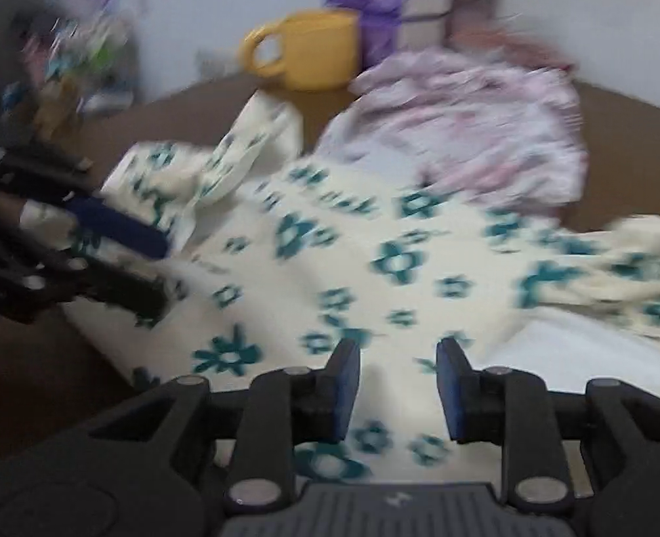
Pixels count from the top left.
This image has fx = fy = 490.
> Say the depth of the surface at (574, 333). (in centimetres) Tell me briefly.
The distance from the camera to the surface at (574, 333) is 23.1 centimeters.
> Say the depth of the surface at (556, 264). (in centimetres) Tell me briefly.
The distance from the camera to the surface at (556, 264) is 23.2 centimeters.
> Say the depth of the surface at (229, 36). (in centimetres) Tell me briefly.
The distance from the camera to the surface at (229, 36) is 119.3 centimeters.
